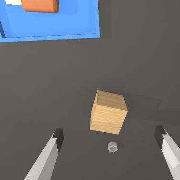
Which of the nut near 113,148 or the tray near 43,25 is the shorter distance from the camera?

The tray.

Do you think the spot at 114,113 or the spot at 22,114 is closer to the camera?

The spot at 114,113.

I'd like the distance from the camera to the spot at 115,25.

About 0.168 meters.

Ranking the block near 108,112 and the spot at 22,179 by distance from the camera, which comes out farther?

The spot at 22,179.

Camera-to-spot at 92,82 range?

About 0.205 meters.

From the camera's point of view, is the spot at 169,94 more than 0.15 meters away?

Yes.

What's the range from the camera to the spot at 78,15?

About 0.164 meters.

How far is the block near 108,112 away from the nut near 113,148?

About 0.114 meters.

